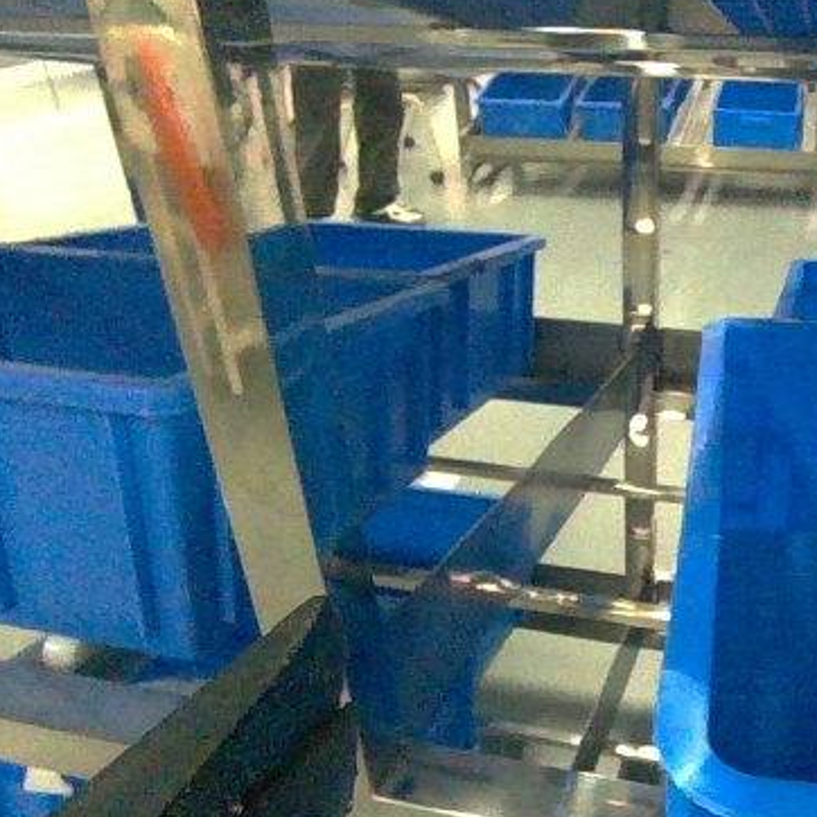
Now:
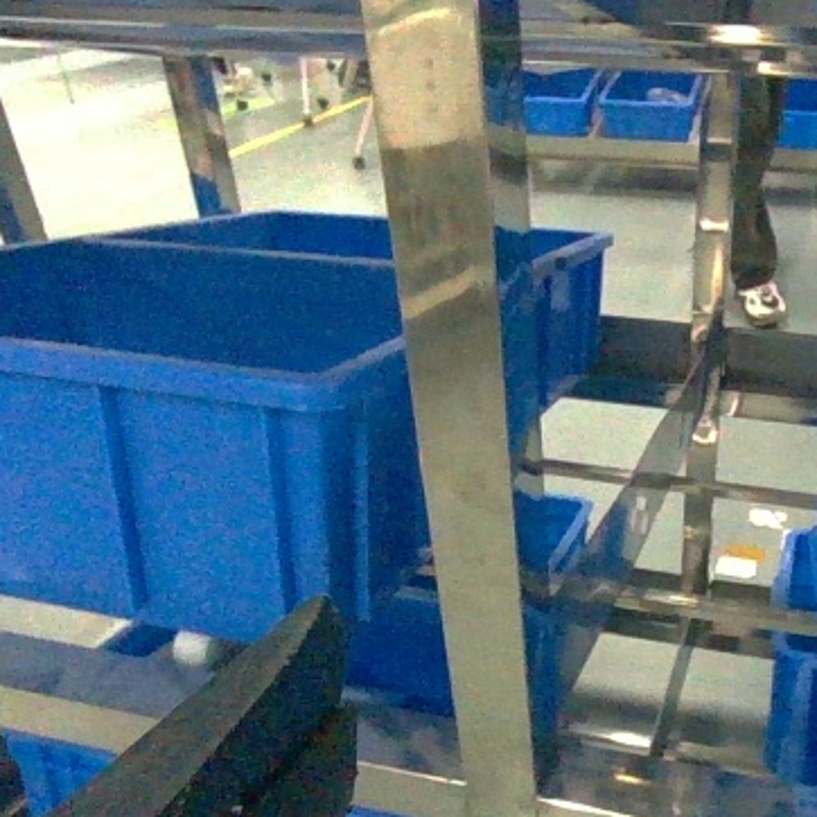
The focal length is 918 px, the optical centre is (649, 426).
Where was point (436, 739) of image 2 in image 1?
hidden
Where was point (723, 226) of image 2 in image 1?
[648, 228]
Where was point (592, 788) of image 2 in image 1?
[430, 787]
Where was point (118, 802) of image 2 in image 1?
on the gripper
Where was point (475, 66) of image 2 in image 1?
[203, 77]
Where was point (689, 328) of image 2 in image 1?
[621, 329]
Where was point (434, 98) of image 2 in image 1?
[170, 108]
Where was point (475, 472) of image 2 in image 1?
[264, 475]
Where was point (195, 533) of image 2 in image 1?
[53, 537]
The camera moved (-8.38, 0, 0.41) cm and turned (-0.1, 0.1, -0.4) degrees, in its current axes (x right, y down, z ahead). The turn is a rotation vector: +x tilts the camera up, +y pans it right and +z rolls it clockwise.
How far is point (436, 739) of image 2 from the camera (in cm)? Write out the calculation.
In image 1: hidden, so can't triangulate
Depth by eye ≈ 47.6 cm
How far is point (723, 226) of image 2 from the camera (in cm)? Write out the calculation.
In image 1: (648, 228)
Lens distortion: small
Without the rotation = (648, 228) rotated by (0.1, -0.1, 0.4) degrees = (648, 226)
Shift in x = 648 − 723 = -75 px
Pixels from centre = 648 − 649 = -1 px
Depth = (focal length × move right − pixels from centre × move ahead) / shift = (918 × (-8.38) − (-1) × 0.41) / (-75) = (-7692.84 − (-0.41)) / (-75) = -7692.43 / (-75) = 102.6 cm
